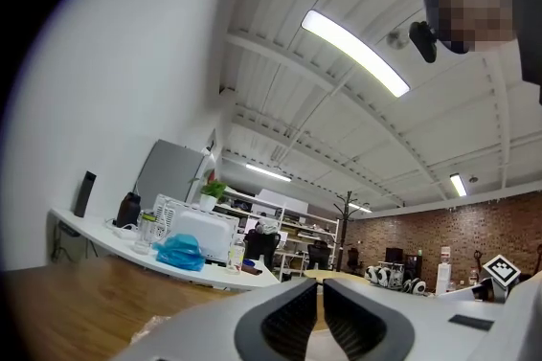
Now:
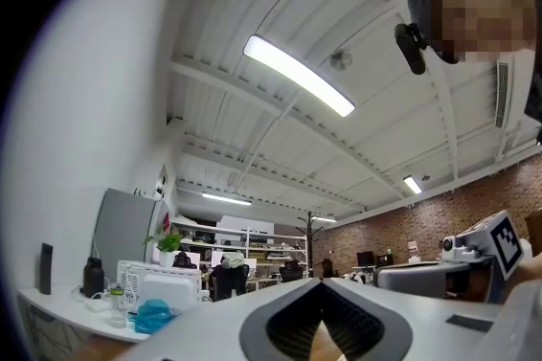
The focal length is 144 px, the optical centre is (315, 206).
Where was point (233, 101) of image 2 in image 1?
[285, 74]
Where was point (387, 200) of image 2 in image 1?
[428, 198]
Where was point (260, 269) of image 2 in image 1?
[289, 244]
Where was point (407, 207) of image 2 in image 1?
[448, 209]
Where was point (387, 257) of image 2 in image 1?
[417, 258]
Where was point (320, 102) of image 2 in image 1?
[373, 82]
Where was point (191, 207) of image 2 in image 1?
[234, 177]
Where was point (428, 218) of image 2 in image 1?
[467, 225]
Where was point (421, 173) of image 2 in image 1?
[469, 174]
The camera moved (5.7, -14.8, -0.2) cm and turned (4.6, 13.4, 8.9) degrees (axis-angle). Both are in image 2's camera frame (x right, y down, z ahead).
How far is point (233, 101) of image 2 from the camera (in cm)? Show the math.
In image 1: (285, 74)
Lens distortion: too large to triangulate
Estimated depth ≈ 134.1 cm
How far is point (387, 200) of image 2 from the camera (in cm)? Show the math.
In image 1: (428, 198)
Lens distortion: too large to triangulate
Estimated depth ≈ 419.9 cm
